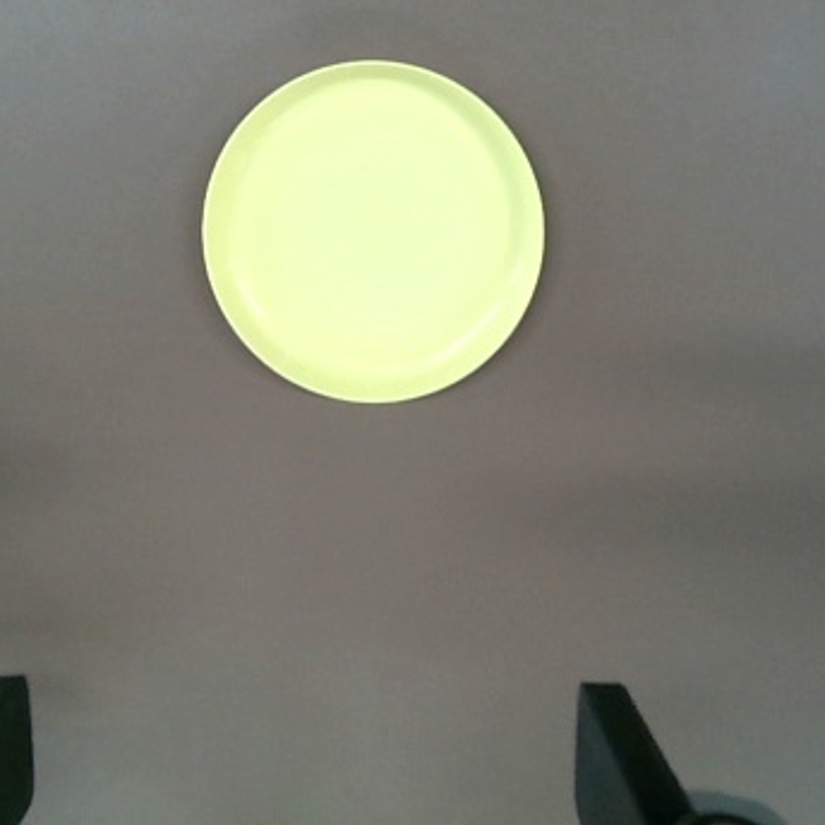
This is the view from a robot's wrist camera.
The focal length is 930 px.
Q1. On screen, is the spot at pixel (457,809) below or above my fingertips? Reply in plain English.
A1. In the image, the spot at pixel (457,809) is below the fingertips.

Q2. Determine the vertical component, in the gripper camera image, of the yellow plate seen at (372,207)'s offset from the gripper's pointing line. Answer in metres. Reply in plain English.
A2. You need 0.107 metres up.

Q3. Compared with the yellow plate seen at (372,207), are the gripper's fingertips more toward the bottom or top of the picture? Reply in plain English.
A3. The gripper's fingertips are nearer the bottom of the picture than the yellow plate seen at (372,207).

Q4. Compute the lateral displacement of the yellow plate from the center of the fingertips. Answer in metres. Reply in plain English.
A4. Estimate: 0.013 metres right.

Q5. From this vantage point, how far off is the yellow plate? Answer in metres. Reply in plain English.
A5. It's 0.515 metres away.

